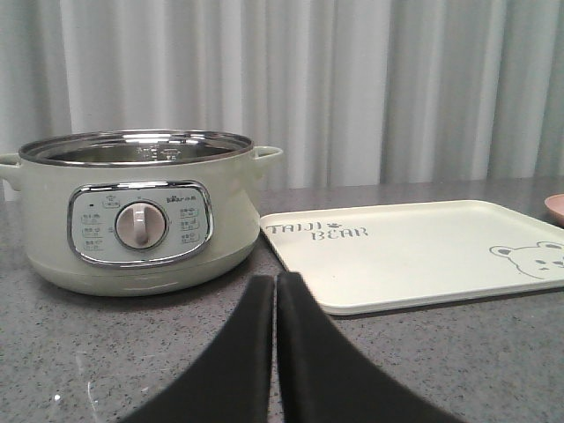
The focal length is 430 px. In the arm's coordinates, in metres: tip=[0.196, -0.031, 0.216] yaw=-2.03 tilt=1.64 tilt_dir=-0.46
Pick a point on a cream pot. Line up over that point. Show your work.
Cream pot: pixel (147, 211)
Where the gripper would land: below the image
Error right in the image: about -0.098 m
Error up in the image: about 0.234 m
Image right, in the arm's axes = (cos(yaw), sin(yaw)) = (cos(-2.03), sin(-2.03)) = (-0.443, -0.896)
Image up, in the arm's axes = (-sin(yaw), cos(yaw)) = (0.896, -0.443)
Move = error right * image right + error up * image up = -0.098 * (-0.443, -0.896) + 0.234 * (0.896, -0.443) = (0.253, -0.016) m
Target = tip + move = (0.196, -0.031) + (0.253, -0.016) = (0.449, -0.047) m
Length of the move = sqrt(0.253^2 + (-0.016)^2) = 0.254 m
Lined up before the move (within 0.02 m)? 0.254 >= 0.02, so no
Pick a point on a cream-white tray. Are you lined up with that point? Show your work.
Cream-white tray: pixel (376, 257)
Where the gripper would land: below the image
Error right in the image: about 0.129 m
Error up in the image: about 0.344 m
Image right, in the arm's axes = (cos(yaw), sin(yaw)) = (cos(-2.03), sin(-2.03)) = (-0.443, -0.896)
Image up, in the arm's axes = (-sin(yaw), cos(yaw)) = (0.896, -0.443)
Move = error right * image right + error up * image up = 0.129 * (-0.443, -0.896) + 0.344 * (0.896, -0.443) = (0.251, -0.268) m
Target = tip + move = (0.196, -0.031) + (0.251, -0.268) = (0.447, -0.299) m
Length of the move = sqrt(0.251^2 + (-0.268)^2) = 0.367 m
Lined up (within 0.02 m)? 0.367 >= 0.02, so no
